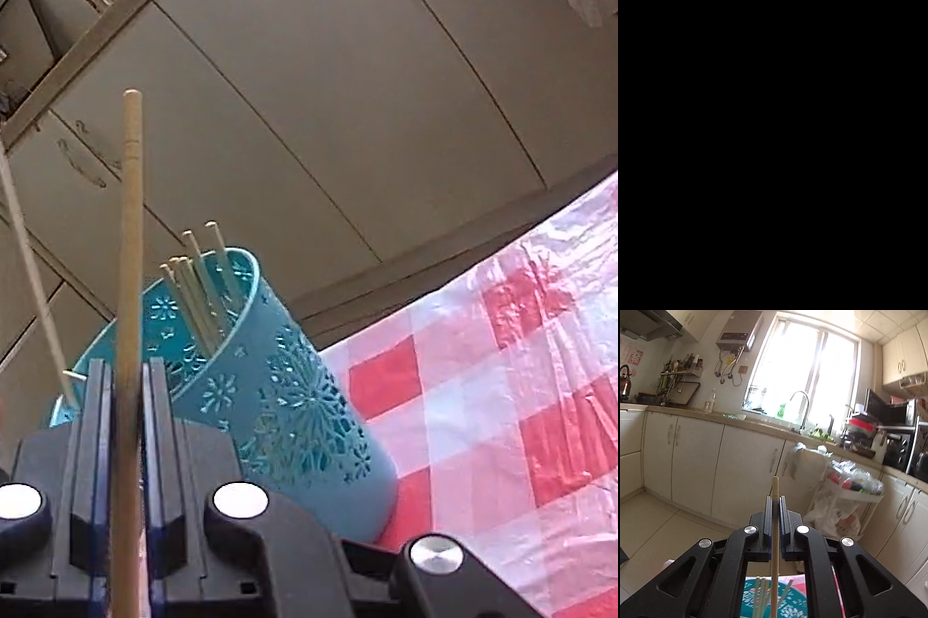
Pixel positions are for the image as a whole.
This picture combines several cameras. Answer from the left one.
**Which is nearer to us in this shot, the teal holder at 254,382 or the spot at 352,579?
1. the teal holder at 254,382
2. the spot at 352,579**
2. the spot at 352,579

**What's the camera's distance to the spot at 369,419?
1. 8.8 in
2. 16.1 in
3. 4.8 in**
2. 16.1 in

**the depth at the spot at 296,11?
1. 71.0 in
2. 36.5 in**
2. 36.5 in

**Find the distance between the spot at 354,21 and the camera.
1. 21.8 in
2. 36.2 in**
2. 36.2 in

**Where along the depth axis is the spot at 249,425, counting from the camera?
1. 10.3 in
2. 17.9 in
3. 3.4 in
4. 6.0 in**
1. 10.3 in

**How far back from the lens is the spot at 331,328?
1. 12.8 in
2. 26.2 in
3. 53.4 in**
3. 53.4 in

